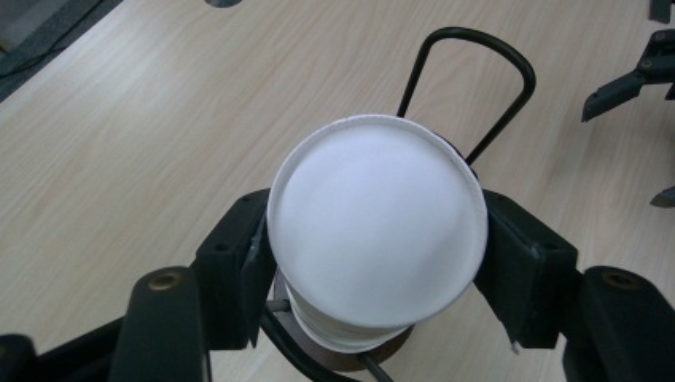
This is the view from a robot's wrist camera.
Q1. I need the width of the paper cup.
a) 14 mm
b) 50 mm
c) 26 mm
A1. b

